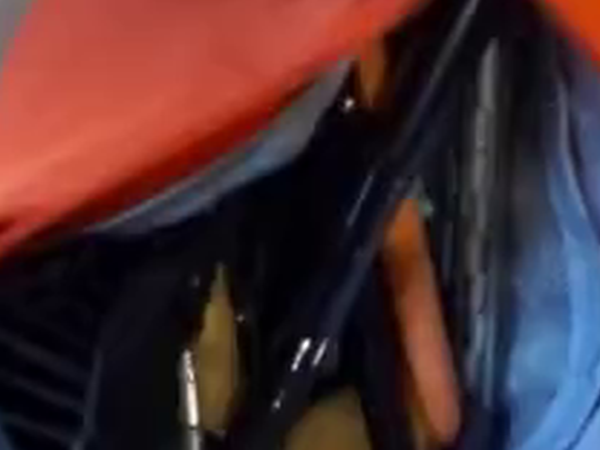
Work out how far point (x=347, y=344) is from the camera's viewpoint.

236 mm

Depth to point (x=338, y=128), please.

218 mm

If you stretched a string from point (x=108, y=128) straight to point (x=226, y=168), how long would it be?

21 mm

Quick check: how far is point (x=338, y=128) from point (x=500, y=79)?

35 mm

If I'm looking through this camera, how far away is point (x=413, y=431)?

240 mm

